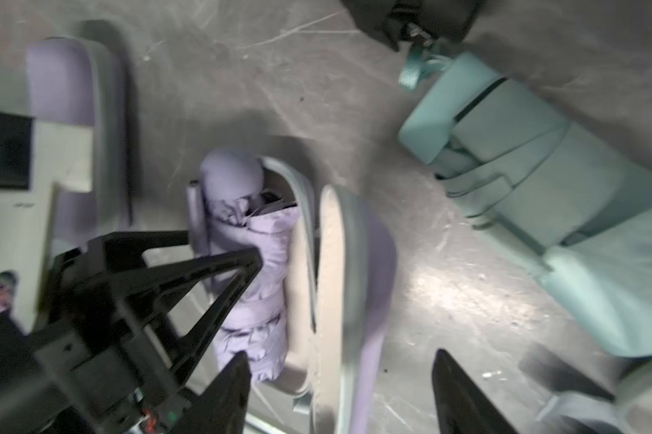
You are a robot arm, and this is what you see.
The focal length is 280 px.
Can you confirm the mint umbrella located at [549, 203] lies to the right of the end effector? Yes.
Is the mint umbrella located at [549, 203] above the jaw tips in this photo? Yes.
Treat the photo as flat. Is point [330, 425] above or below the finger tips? Below.
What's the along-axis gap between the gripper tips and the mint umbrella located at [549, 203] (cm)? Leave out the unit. 5.0
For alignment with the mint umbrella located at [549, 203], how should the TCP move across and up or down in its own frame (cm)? right by 9.4 / up by 3.3
